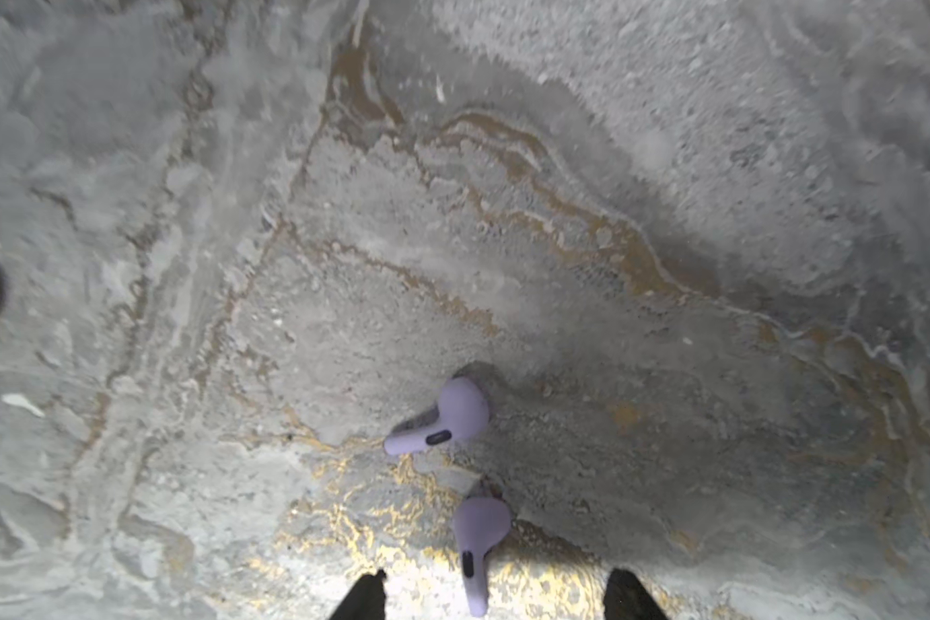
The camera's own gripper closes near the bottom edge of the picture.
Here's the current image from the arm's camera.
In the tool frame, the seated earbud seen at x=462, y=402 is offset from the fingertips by 0.3 in left, 0.7 in up and 1.7 in forward.
